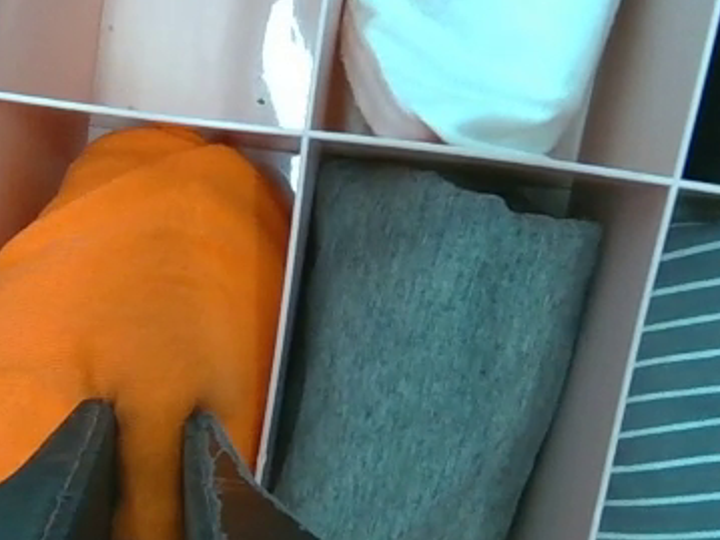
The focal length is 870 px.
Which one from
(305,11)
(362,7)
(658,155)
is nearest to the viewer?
(658,155)

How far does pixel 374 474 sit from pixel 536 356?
39 millimetres

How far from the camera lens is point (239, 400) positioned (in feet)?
0.485

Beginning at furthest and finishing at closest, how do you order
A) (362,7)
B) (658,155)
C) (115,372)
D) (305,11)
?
(305,11), (362,7), (658,155), (115,372)

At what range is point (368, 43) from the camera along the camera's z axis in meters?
0.175

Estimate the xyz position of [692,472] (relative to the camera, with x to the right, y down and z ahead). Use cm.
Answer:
(5.9, 3.7, 17.1)

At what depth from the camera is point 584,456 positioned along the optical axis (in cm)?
17.0

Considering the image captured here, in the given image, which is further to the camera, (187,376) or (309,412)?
(309,412)

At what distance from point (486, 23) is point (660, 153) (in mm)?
40

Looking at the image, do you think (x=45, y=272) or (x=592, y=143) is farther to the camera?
(x=592, y=143)

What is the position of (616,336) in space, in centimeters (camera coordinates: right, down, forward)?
(4.4, 1.2, 16.5)

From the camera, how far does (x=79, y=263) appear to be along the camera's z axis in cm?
14.4

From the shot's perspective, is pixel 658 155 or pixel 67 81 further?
pixel 67 81

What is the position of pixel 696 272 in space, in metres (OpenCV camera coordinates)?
(0.058, 0.001, 0.169)

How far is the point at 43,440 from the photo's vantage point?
127 mm

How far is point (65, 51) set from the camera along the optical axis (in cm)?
19.0

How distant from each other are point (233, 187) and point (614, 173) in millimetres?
66

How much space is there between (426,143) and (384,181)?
2.7cm

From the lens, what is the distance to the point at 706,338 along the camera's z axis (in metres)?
0.170

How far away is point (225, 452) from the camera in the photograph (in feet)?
0.380

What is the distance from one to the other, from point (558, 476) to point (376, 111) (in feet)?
0.261

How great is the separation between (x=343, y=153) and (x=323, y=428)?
5.7 cm

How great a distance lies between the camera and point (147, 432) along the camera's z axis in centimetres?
13.2
